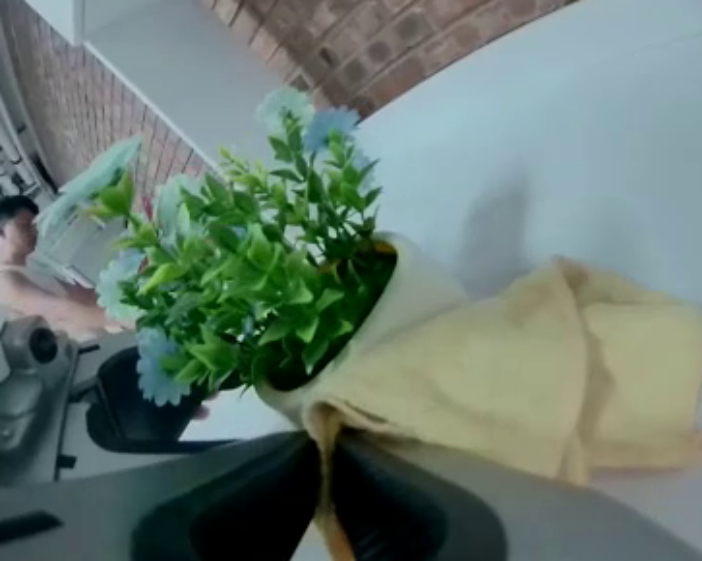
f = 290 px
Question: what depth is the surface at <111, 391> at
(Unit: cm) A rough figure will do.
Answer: About 12 centimeters

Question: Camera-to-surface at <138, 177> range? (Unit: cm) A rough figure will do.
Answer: About 126 centimeters

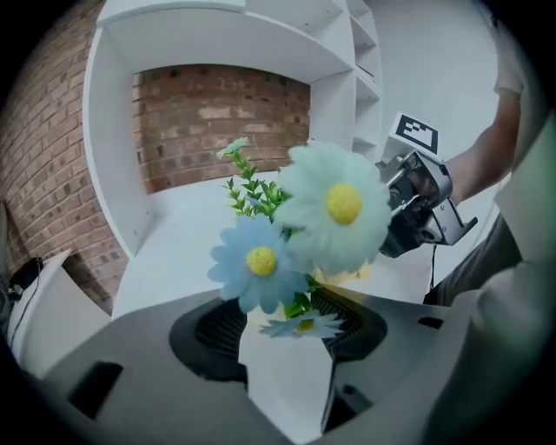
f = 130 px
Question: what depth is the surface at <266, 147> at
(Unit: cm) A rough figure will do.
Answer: About 57 centimeters

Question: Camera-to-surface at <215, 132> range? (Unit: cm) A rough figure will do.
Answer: About 43 centimeters

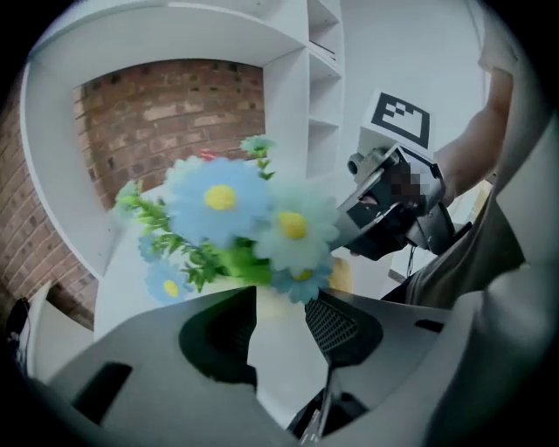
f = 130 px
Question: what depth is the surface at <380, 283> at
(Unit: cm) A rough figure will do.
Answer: About 18 centimeters

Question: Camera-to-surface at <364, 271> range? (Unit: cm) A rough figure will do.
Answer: About 20 centimeters

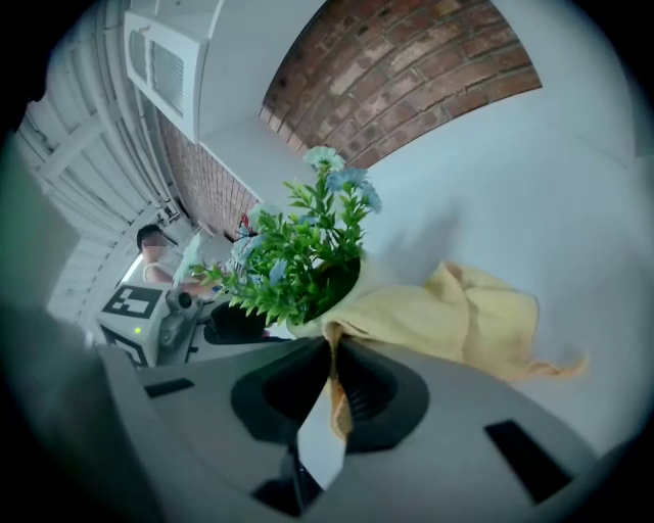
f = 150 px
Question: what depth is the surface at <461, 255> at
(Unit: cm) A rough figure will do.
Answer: About 15 centimeters

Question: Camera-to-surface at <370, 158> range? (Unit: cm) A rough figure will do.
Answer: About 47 centimeters

